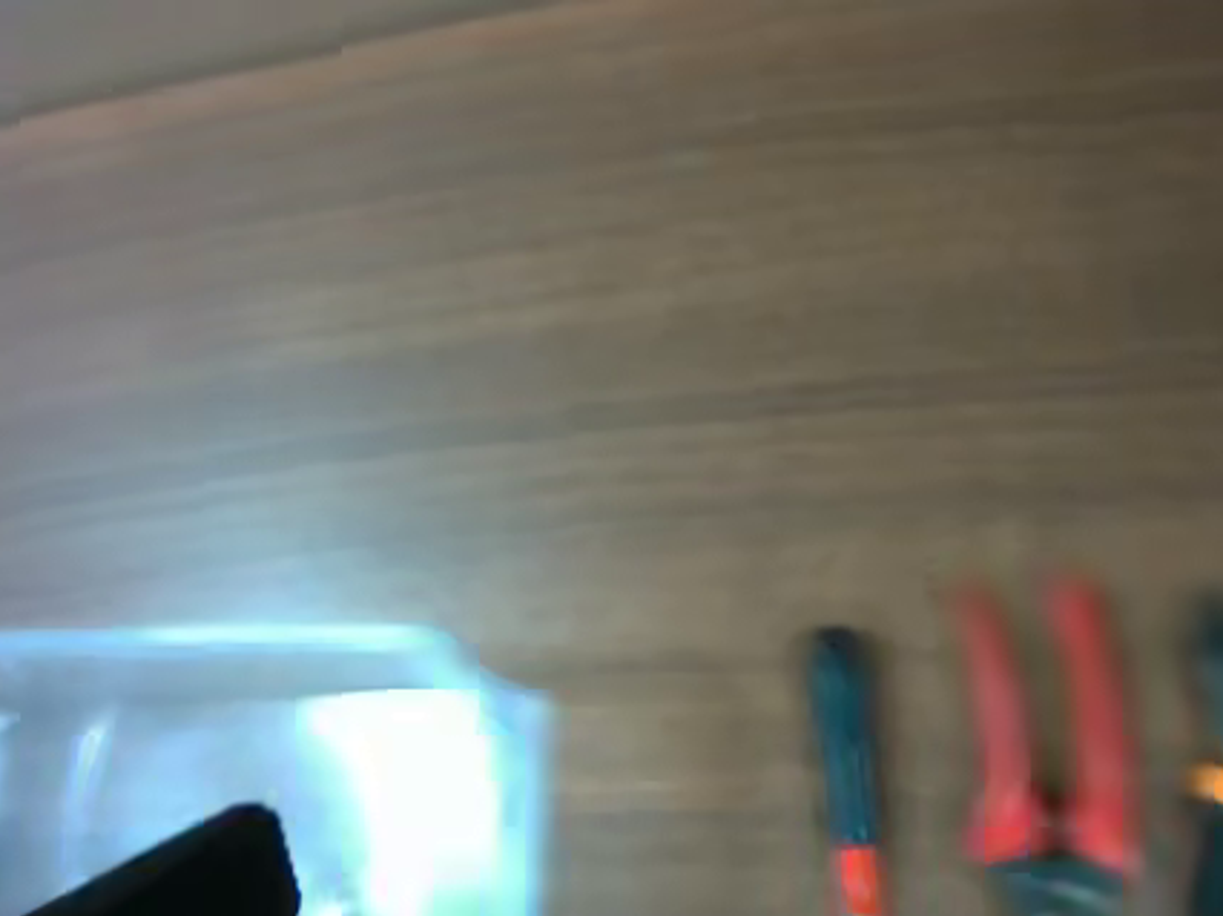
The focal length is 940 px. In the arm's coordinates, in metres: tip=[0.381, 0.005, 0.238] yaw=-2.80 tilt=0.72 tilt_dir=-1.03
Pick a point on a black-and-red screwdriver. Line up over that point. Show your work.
Black-and-red screwdriver: pixel (839, 776)
Where the gripper would land: (865, 802)
Error right in the picture: about -0.010 m
Error up in the picture: about 0.009 m
Picture right, in the arm's axes = (cos(yaw), sin(yaw)) = (cos(-2.80), sin(-2.80)) = (-0.942, -0.335)
Picture up, in the arm's axes = (-sin(yaw), cos(yaw)) = (0.335, -0.942)
Move = error right * picture right + error up * picture up = -0.010 * (-0.942, -0.335) + 0.009 * (0.335, -0.942) = (0.012, -0.005) m
Target = tip + move = (0.381, 0.005) + (0.012, -0.005) = (0.393, 0.000) m
Distance to move = sqrt(0.012^2 + (-0.005)^2) = 0.013 m
Lined up before moving (within 0.02 m)? 0.013 < 0.02, so yes
